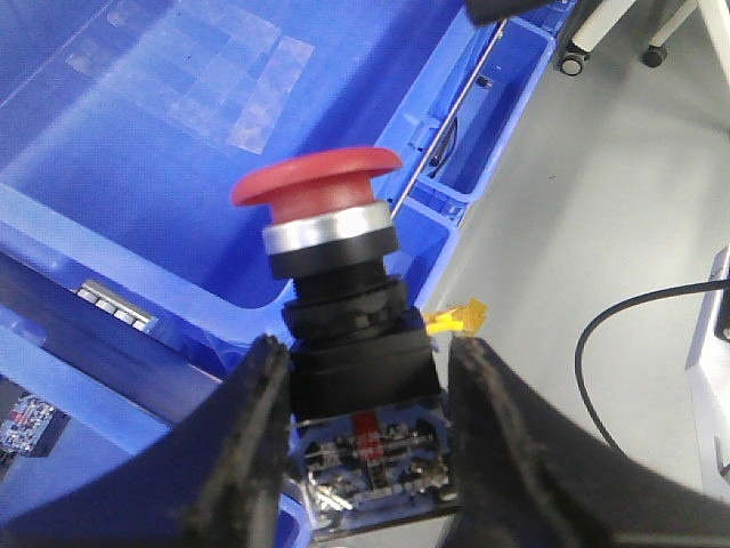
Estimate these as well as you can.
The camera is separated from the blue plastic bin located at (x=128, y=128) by 48 cm.
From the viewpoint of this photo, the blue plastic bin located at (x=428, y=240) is 100 cm away.
